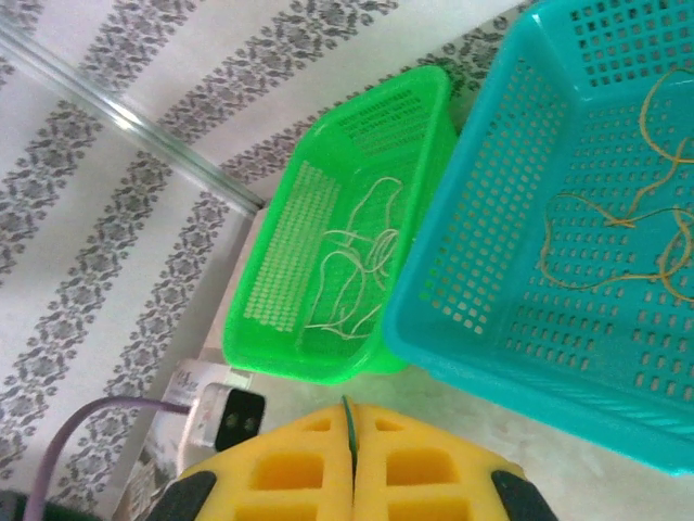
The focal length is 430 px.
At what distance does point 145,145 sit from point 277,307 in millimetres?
442

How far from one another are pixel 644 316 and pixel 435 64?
34.8 cm

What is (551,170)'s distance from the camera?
0.405 metres

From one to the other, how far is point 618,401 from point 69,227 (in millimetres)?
766

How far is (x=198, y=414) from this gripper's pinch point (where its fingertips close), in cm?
21.5

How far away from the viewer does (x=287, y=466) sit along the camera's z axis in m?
0.071

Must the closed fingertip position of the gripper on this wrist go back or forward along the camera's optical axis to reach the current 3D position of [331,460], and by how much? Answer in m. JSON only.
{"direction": "back", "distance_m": 0.026}

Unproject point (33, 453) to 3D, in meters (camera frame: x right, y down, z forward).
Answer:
(-0.470, 0.281, 0.631)

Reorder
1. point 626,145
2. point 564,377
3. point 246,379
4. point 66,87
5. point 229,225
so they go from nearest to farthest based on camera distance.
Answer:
point 564,377 < point 626,145 < point 246,379 < point 66,87 < point 229,225

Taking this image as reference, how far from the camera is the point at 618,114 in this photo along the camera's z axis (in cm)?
39.1

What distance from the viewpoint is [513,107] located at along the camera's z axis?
385 millimetres

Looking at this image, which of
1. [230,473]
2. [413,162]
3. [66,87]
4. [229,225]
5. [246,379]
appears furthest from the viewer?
[229,225]

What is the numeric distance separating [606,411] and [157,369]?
0.737 m

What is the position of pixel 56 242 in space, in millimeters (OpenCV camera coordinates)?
(-463, -36, 673)

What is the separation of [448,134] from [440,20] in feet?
0.384

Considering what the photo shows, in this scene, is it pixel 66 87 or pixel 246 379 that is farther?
pixel 66 87

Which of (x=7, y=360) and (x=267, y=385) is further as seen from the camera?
(x=7, y=360)

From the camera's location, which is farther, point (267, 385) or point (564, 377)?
point (267, 385)

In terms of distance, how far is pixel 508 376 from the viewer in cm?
26.4

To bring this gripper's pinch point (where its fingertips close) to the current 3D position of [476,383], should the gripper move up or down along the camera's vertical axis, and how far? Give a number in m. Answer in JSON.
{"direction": "down", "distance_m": 0.037}

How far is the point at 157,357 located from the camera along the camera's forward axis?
2.515 ft

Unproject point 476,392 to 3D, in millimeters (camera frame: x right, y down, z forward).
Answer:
(78, 77, 258)

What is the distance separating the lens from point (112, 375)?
0.713 m

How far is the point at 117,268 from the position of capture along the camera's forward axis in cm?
73.3

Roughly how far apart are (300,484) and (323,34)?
528 mm

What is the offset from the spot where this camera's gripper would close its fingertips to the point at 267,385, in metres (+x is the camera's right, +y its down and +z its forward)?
(-0.109, 0.128, 0.483)

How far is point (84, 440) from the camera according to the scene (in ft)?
2.221
